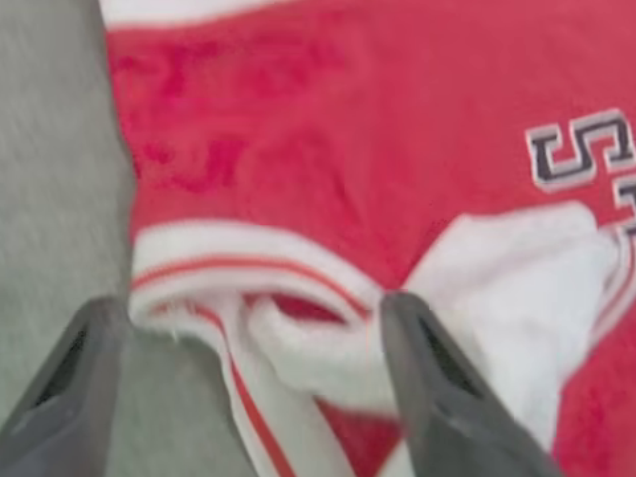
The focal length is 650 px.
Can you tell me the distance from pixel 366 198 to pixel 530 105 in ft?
0.287

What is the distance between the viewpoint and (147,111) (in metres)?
0.181

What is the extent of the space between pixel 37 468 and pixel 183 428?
0.285ft

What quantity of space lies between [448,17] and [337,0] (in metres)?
0.047

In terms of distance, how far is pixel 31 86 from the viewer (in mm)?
169

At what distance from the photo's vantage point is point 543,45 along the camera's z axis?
25.7 centimetres

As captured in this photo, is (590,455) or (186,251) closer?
(186,251)

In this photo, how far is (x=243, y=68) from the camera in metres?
0.193

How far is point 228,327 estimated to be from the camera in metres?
0.167

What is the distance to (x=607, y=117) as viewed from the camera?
263mm

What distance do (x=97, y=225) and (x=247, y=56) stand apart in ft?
0.228

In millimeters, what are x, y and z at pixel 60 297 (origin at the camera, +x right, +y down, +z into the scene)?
(-62, 14, 153)

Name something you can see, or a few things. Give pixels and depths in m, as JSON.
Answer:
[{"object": "garment", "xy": [404, 92], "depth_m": 0.214}]

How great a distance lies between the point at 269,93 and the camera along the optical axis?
192 millimetres

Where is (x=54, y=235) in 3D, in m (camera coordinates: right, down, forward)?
(-0.065, -0.001, 0.157)

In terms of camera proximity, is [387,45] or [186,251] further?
[387,45]

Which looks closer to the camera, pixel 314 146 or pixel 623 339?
pixel 314 146

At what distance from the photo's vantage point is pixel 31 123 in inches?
6.51
